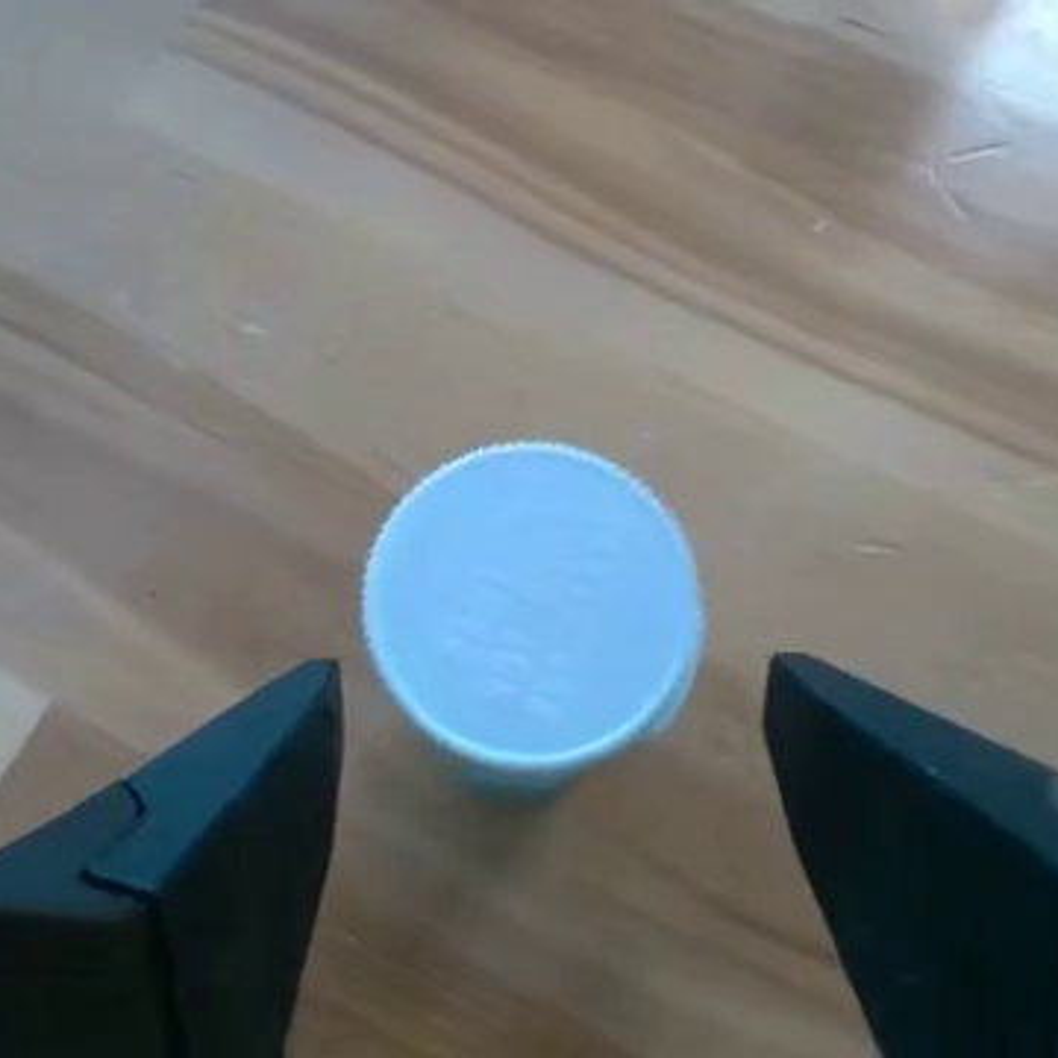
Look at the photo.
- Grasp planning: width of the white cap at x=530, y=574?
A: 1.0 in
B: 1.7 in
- A
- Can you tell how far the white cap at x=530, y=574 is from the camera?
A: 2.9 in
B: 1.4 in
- A
